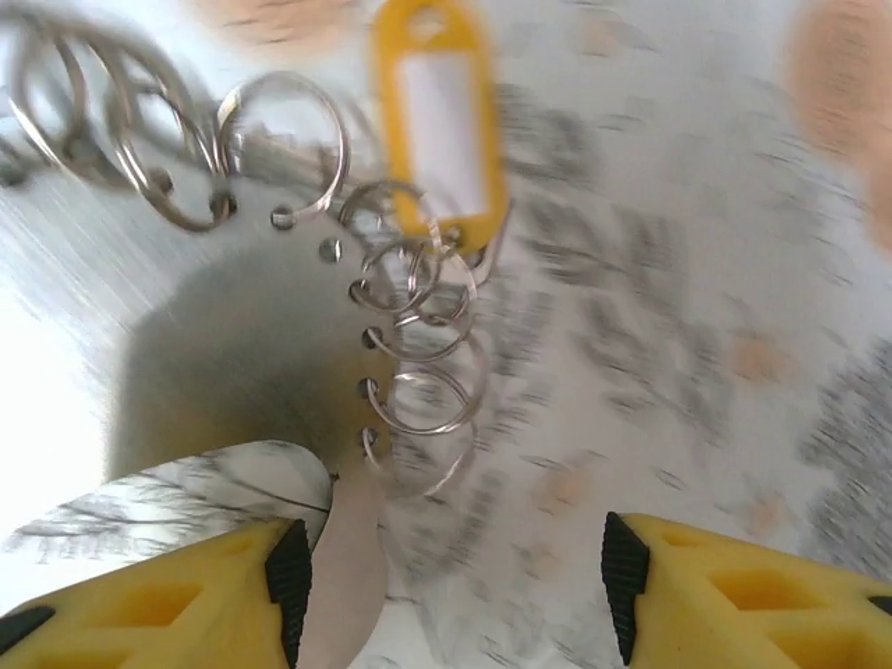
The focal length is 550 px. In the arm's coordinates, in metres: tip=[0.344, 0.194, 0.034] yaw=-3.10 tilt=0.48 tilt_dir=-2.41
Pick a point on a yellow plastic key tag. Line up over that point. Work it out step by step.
Yellow plastic key tag: pixel (435, 119)
Where the gripper would land: (416, 491)
Gap right in the picture: about 0.006 m
Gap up in the picture: about 0.075 m
Picture right, in the arm's axes = (cos(yaw), sin(yaw)) = (cos(-3.10), sin(-3.10)) = (-0.999, -0.042)
Picture up, in the arm's axes = (-sin(yaw), cos(yaw)) = (0.042, -0.999)
Move = gap right * picture right + gap up * picture up = 0.006 * (-0.999, -0.042) + 0.075 * (0.042, -0.999) = (-0.003, -0.075) m
New position = tip + move = (0.344, 0.194) + (-0.003, -0.075) = (0.341, 0.119) m
Distance to move = sqrt((-0.003)^2 + (-0.075)^2) = 0.075 m
Lined up before the move (within 0.02 m)? 0.075 >= 0.02, so no
